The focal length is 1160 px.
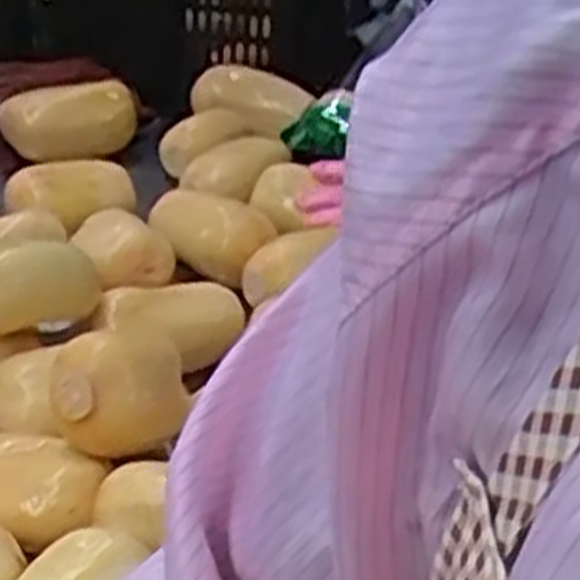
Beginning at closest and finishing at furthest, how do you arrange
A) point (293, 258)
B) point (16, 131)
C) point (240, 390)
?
point (240, 390)
point (293, 258)
point (16, 131)

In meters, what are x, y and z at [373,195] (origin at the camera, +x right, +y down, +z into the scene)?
(0.019, -0.022, 0.277)

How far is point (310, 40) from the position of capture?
4.146 ft

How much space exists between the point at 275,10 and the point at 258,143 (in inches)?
6.45

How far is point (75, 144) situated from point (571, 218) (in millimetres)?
973

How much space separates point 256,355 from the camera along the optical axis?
1.323ft

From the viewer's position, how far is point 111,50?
1.26 m

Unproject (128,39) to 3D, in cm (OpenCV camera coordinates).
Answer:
(-17.3, -26.7, 126.4)

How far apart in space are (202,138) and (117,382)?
501mm

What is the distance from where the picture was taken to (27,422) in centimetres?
78.1

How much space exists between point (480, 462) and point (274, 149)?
93.1cm

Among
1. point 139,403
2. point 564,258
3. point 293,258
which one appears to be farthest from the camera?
point 293,258

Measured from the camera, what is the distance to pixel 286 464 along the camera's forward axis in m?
0.36

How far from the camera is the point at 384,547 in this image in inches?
12.70

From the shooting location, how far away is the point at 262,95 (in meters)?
1.23

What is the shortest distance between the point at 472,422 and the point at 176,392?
50.8 centimetres

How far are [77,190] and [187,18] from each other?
0.32 m

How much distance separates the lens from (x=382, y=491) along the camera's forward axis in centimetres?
31.1

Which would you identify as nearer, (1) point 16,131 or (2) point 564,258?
(2) point 564,258

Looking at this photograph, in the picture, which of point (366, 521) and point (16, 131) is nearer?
point (366, 521)

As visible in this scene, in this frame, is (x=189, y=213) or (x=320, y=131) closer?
(x=189, y=213)

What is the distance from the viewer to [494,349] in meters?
0.27

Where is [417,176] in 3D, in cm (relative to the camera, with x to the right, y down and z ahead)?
(2.8, -2.5, 26.8)
